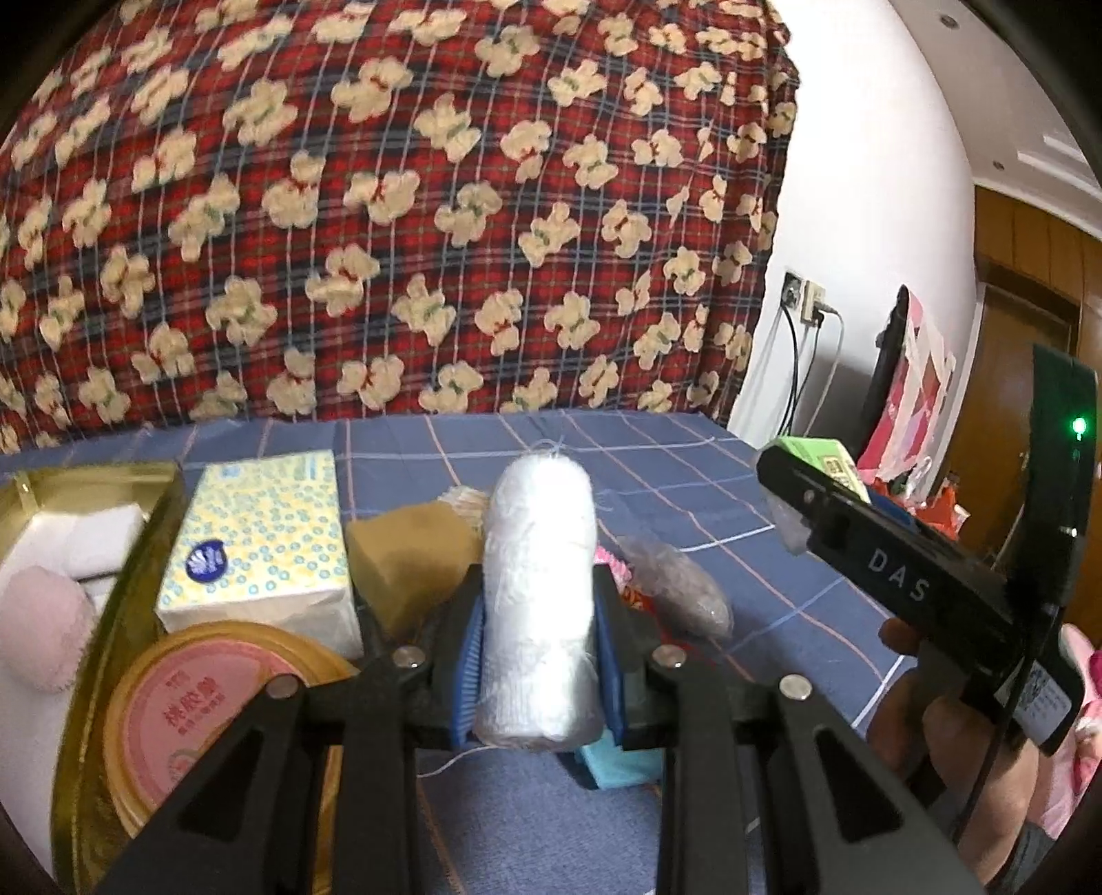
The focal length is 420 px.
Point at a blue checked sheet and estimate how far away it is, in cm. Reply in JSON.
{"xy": [507, 821], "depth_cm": 11.7}
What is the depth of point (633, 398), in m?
0.600
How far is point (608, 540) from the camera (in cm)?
30.4
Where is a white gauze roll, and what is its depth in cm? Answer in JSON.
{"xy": [541, 691], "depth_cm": 7.8}
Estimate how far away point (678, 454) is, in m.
0.486
